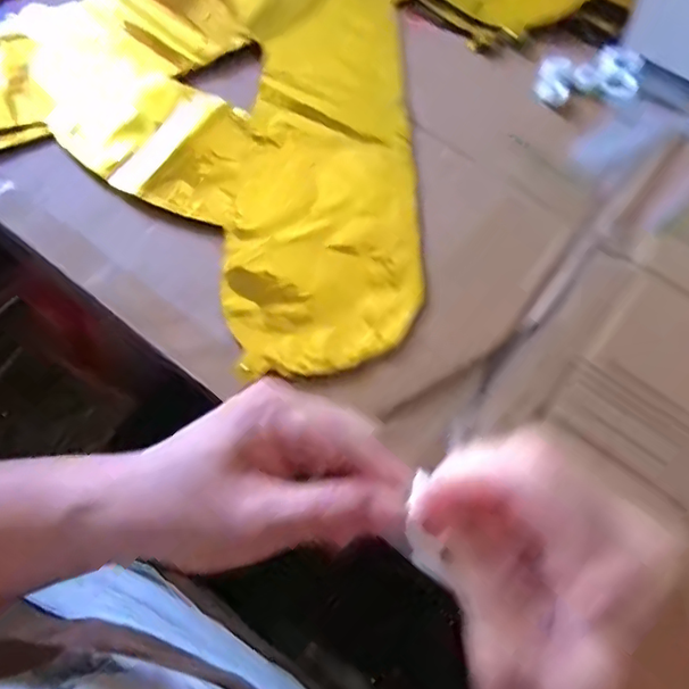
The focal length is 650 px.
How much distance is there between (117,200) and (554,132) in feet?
1.063

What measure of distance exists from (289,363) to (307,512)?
0.159 meters

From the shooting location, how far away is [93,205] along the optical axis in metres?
0.441

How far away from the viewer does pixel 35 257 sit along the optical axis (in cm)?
42.8

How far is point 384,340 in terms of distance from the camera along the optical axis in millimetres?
401

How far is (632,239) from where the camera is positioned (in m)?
0.453

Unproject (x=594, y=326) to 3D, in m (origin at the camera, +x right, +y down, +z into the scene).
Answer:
(0.158, -0.012, 0.425)

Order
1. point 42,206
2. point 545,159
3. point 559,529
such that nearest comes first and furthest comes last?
1. point 559,529
2. point 42,206
3. point 545,159

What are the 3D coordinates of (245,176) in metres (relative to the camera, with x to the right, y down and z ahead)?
(-0.069, -0.116, 0.440)

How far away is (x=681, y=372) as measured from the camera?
1.357 feet

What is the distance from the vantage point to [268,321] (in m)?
0.395

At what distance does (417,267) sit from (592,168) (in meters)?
0.162

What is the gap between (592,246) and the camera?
0.448 meters

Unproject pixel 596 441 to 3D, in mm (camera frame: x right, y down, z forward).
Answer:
(147, 57, 393)

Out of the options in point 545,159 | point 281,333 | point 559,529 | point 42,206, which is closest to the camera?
point 559,529

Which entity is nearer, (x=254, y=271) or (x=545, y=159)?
(x=254, y=271)

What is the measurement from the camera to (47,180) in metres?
0.440

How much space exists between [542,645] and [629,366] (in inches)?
10.93

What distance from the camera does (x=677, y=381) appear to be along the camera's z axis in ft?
1.350

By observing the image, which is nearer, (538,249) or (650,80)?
(538,249)

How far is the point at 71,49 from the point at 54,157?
99mm

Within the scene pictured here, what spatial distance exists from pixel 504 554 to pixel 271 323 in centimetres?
24.2
